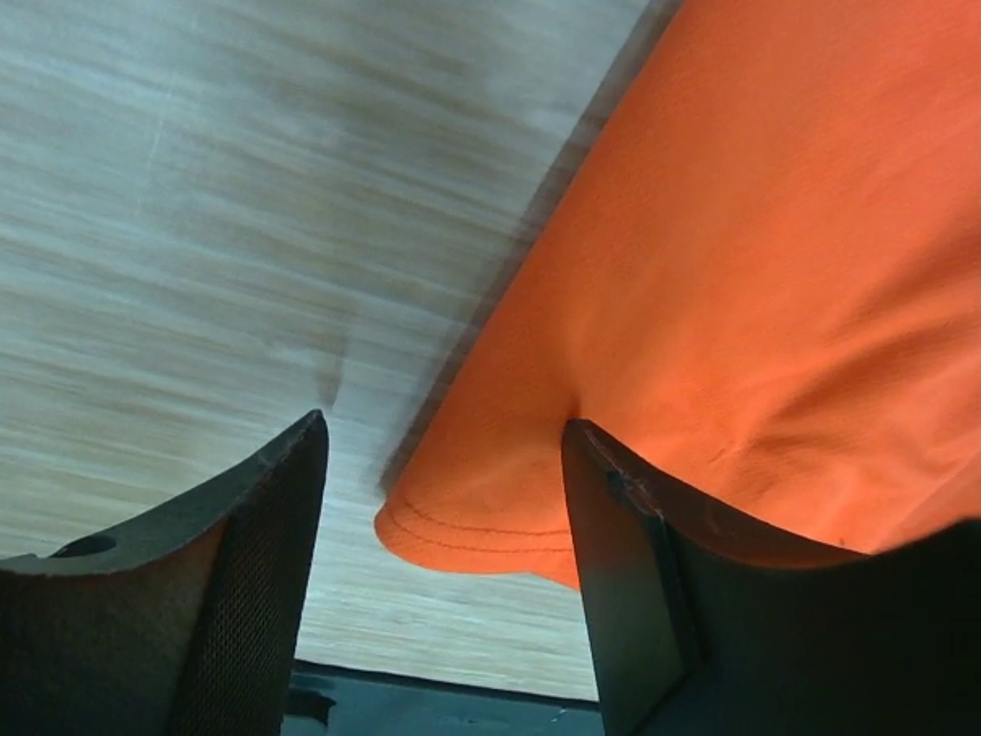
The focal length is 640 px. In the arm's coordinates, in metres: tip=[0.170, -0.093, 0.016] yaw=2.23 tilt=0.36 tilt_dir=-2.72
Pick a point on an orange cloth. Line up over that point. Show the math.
Orange cloth: at (745, 294)
Going straight down, the gripper lands at: (449, 428)
Error right in the image ≈ 0.067 m
Error up in the image ≈ 0.031 m
Image right, in the arm's axes = (cos(yaw), sin(yaw)) = (cos(2.23), sin(2.23)) = (-0.612, 0.790)
Image up, in the arm's axes = (-sin(yaw), cos(yaw)) = (-0.790, -0.612)
Move = error right * image right + error up * image up = 0.067 * (-0.612, 0.790) + 0.031 * (-0.790, -0.612) = (-0.065, 0.034) m
New position = tip + move = (0.170, -0.093) + (-0.065, 0.034) = (0.105, -0.059) m
Length of the move = sqrt((-0.065)^2 + 0.034^2) = 0.073 m
Lined up to begin with (within 0.02 m)? 0.073 >= 0.02, so no
